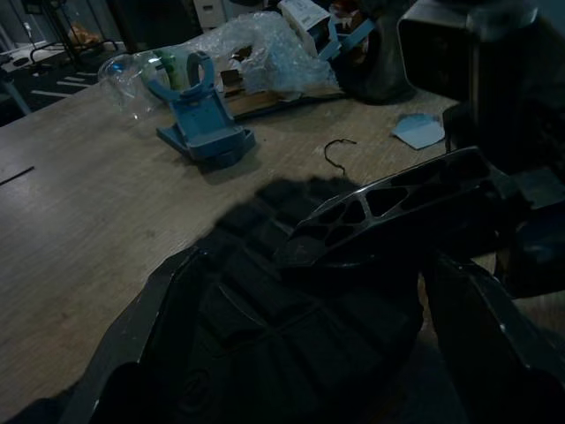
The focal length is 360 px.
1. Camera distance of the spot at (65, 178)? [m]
0.353 m
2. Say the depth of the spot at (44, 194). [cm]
33.5 cm
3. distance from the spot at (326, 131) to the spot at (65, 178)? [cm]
25.9 cm
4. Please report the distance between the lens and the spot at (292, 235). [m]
0.123 m
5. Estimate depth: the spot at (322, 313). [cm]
12.9 cm
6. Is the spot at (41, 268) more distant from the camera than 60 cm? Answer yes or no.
no
